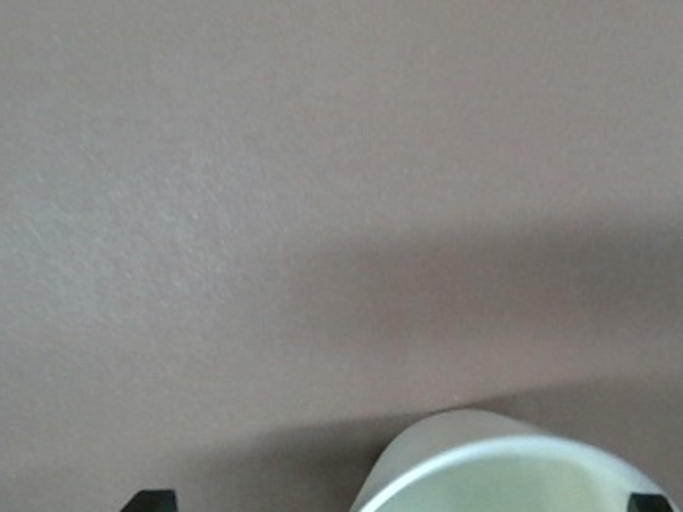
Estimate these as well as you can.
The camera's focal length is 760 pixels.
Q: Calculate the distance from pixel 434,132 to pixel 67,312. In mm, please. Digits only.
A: 116
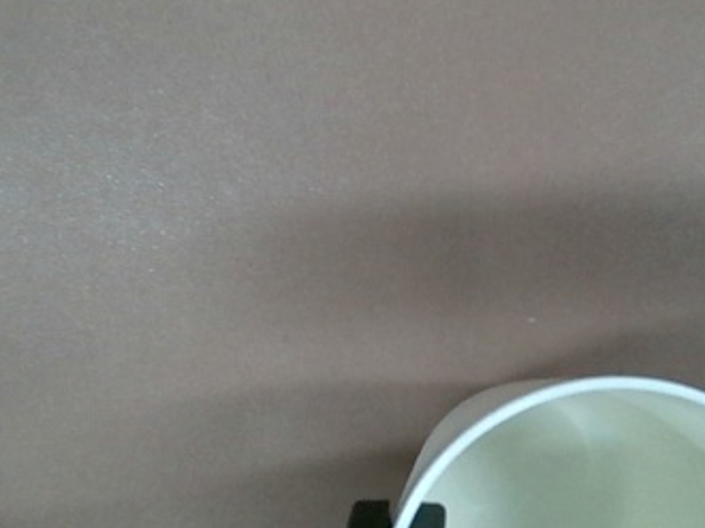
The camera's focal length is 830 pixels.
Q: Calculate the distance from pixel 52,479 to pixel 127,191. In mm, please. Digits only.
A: 77
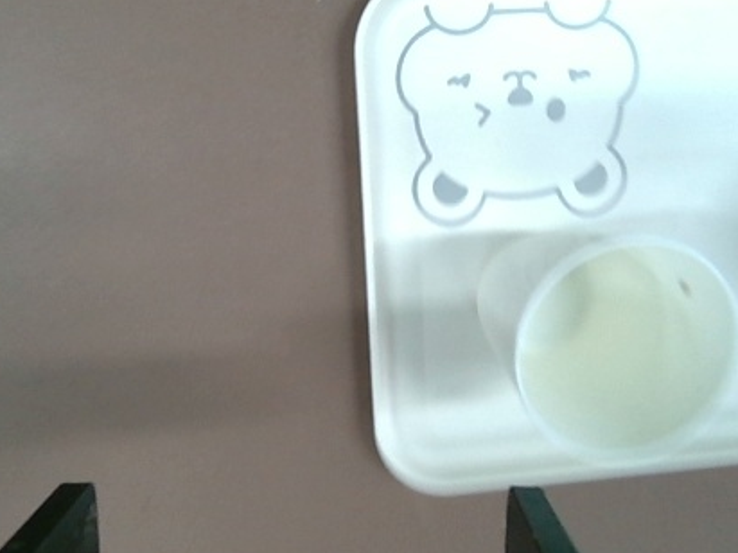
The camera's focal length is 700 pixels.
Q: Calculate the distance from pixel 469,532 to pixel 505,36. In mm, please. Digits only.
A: 221
